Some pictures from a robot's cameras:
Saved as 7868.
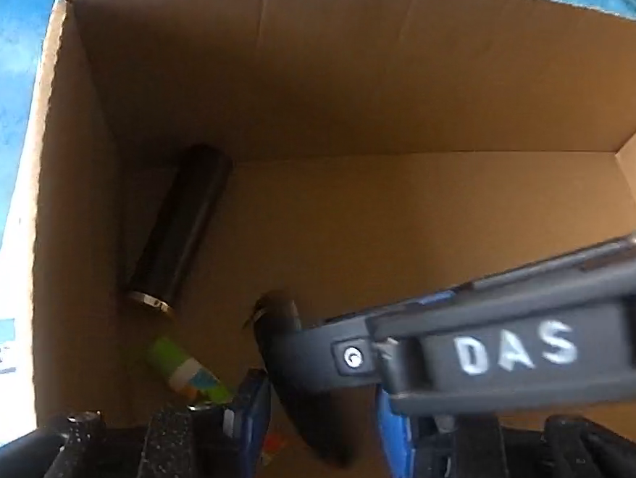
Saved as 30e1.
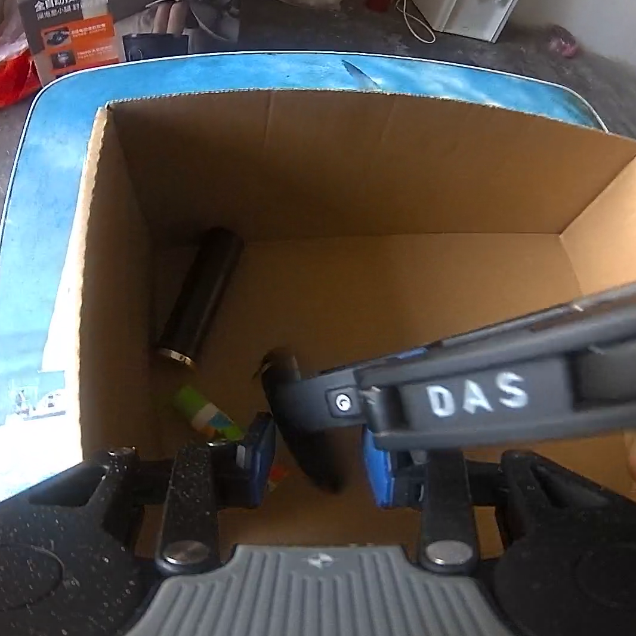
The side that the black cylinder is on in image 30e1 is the left.
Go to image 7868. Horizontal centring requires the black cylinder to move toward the right.
